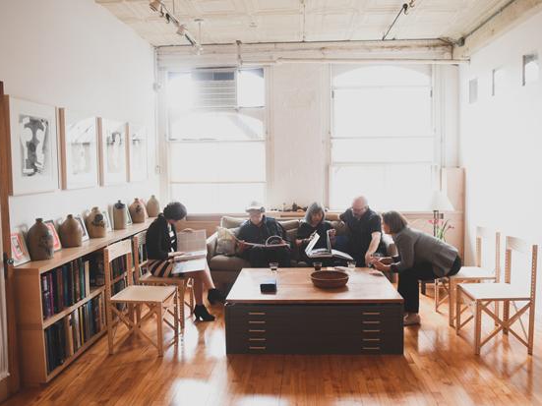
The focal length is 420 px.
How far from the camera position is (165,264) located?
14.8ft

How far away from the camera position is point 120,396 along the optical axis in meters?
3.15

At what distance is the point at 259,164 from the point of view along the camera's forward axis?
6.95 meters

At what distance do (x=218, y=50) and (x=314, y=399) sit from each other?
18.2 feet

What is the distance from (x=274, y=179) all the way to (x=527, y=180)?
3.58m

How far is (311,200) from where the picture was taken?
6854 mm

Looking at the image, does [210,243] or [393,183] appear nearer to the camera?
[210,243]

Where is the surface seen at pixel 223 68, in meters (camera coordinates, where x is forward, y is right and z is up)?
(6.87, -0.77, 2.19)

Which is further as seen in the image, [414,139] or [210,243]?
[414,139]

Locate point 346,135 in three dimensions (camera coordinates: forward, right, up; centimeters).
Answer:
(688, 124, 111)

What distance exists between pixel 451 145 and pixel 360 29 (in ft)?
7.83

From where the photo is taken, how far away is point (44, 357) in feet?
10.9

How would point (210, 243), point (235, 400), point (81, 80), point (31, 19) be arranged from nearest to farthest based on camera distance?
point (235, 400)
point (31, 19)
point (81, 80)
point (210, 243)

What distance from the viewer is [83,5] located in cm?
455

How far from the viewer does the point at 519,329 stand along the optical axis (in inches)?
166

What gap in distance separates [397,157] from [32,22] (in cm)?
526

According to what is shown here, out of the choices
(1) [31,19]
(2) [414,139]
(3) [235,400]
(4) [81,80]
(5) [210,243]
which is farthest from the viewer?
(2) [414,139]

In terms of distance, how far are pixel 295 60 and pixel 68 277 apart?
4491 mm

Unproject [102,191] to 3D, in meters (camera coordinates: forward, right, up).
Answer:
(4.95, -1.96, 0.14)

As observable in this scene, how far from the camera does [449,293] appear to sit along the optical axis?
4435 mm

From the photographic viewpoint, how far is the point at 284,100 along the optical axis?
678cm

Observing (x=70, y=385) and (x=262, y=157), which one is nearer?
(x=70, y=385)

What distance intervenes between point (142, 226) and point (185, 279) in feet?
3.37
